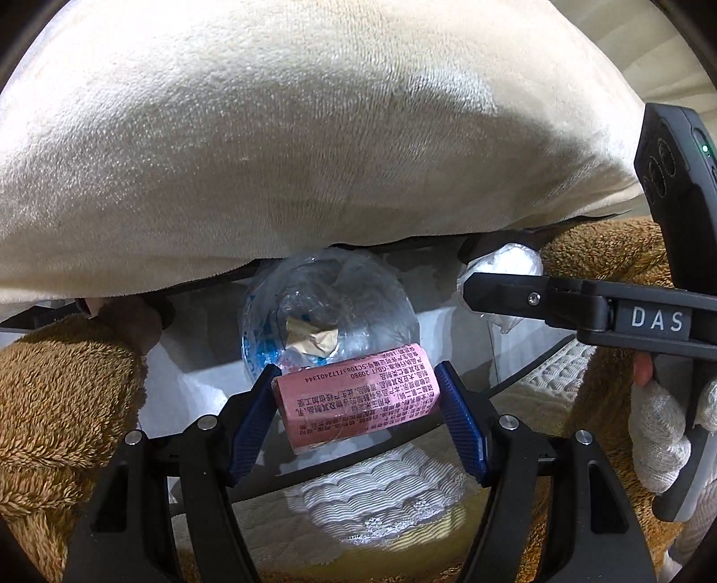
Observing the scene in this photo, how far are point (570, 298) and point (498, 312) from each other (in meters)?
0.042

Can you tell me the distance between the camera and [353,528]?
228 mm

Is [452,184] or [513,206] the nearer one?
[452,184]

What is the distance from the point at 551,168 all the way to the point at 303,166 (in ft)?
0.527

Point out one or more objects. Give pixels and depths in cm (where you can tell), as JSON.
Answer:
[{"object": "crumpled clear plastic bottle", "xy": [327, 314]}, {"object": "cream plush blanket", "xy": [314, 135], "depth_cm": 8.3}, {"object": "pink wrapper roll", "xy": [354, 404], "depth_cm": 9.0}, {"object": "white-lined bin", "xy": [453, 332], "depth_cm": 57.6}]

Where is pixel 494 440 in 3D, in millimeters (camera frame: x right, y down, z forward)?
(40, 42, 67)

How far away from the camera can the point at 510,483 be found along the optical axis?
48 millimetres

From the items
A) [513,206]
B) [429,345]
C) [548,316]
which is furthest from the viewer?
[429,345]

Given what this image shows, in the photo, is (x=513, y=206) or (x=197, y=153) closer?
(x=197, y=153)

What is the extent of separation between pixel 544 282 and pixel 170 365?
537mm

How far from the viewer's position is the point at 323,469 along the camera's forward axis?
45.0 cm

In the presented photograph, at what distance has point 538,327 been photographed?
0.663 meters

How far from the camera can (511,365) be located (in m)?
0.619

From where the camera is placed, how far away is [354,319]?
1.547 feet

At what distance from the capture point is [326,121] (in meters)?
0.078

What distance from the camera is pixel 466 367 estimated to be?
578mm

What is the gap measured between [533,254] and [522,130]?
69mm

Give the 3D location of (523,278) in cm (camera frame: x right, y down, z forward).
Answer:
(7.0, -0.9, 10.5)
